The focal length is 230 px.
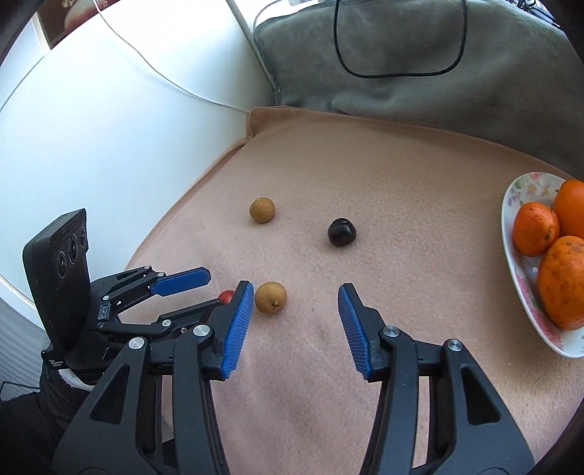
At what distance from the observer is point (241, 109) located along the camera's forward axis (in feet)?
1.203

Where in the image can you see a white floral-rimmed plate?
(526,278)

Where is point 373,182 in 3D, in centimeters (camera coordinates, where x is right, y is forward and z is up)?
(8.6, 22.7, 5.3)

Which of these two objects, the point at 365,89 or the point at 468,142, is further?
the point at 365,89

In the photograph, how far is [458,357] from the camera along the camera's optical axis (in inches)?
2.17

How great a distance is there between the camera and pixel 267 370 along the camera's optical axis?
5.80 inches

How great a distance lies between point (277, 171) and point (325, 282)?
179 millimetres

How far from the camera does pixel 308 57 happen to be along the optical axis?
0.895 feet

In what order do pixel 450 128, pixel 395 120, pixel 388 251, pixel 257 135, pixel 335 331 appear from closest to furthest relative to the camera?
pixel 335 331 < pixel 388 251 < pixel 450 128 < pixel 395 120 < pixel 257 135

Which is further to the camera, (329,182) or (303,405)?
(329,182)

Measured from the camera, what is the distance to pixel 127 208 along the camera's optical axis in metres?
0.287

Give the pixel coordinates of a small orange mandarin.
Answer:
(535, 229)

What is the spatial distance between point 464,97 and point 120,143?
0.446 meters

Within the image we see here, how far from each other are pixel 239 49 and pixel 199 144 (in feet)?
0.651

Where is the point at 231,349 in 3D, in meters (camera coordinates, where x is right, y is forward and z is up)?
(-0.023, 0.075, -0.045)

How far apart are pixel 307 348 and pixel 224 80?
410 mm

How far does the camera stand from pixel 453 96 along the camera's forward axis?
16.5 cm

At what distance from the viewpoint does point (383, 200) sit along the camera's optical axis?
8.19 inches

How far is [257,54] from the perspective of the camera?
0.315 meters
